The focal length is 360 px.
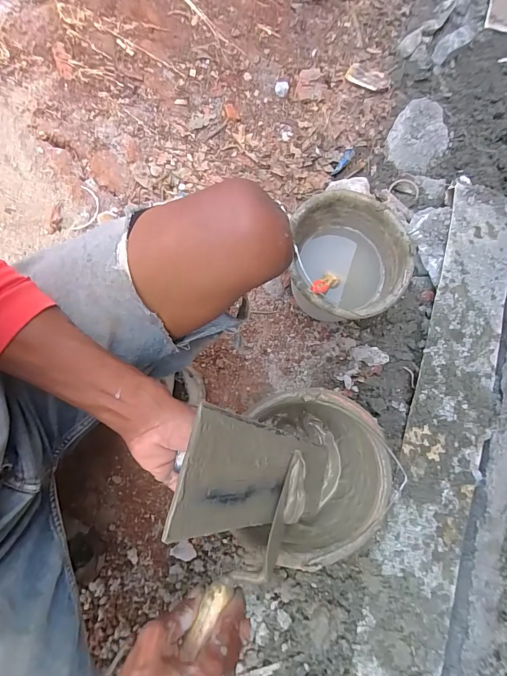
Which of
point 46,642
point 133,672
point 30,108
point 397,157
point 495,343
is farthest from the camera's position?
point 397,157

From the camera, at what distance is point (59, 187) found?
31.18 inches

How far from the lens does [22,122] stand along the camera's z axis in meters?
0.819

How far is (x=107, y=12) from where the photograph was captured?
0.893 metres

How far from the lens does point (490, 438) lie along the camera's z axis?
0.675 metres

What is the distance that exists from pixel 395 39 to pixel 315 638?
154.6 centimetres

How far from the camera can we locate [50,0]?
2.911ft

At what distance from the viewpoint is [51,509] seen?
46.2 cm

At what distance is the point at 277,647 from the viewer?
60.6 centimetres

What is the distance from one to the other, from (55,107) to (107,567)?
970mm

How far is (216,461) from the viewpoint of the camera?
1.151ft

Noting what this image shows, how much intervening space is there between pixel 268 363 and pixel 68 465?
0.410 metres

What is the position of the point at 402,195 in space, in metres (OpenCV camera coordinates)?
(0.391, -0.376, 0.945)

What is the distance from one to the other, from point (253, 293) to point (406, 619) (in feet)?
2.118

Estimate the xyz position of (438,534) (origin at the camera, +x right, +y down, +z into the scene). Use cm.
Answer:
(32.3, 34.1, 63.5)

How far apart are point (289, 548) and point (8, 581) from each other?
0.354m

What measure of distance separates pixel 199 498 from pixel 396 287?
513 mm

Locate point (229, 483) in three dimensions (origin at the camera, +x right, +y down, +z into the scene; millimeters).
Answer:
(-24, 145, 367)

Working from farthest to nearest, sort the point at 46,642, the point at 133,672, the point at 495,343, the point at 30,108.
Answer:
the point at 30,108 > the point at 495,343 > the point at 46,642 > the point at 133,672

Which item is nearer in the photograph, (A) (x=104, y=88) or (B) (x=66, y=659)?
(B) (x=66, y=659)

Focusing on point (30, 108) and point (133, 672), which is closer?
point (133, 672)

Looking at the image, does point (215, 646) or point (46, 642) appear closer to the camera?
point (215, 646)

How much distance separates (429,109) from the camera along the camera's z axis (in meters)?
0.979
